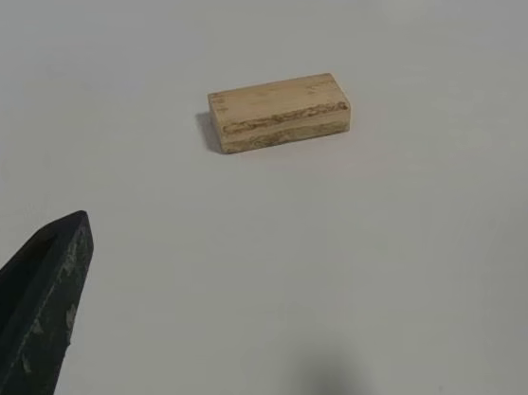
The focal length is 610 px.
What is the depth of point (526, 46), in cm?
38.7
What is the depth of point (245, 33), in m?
0.416
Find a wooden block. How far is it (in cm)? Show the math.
Position in the image: (278, 111)
Edge pixels: (212, 125), (348, 100)
Span in the image = sqrt((348 - 212)^2 + (125 - 100)^2) = 138 px
True span ≈ 7.4 cm
Distance = focal length * true span / span in the image = 610 * 7.4 / 138 = 32.7 cm
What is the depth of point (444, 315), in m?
0.255
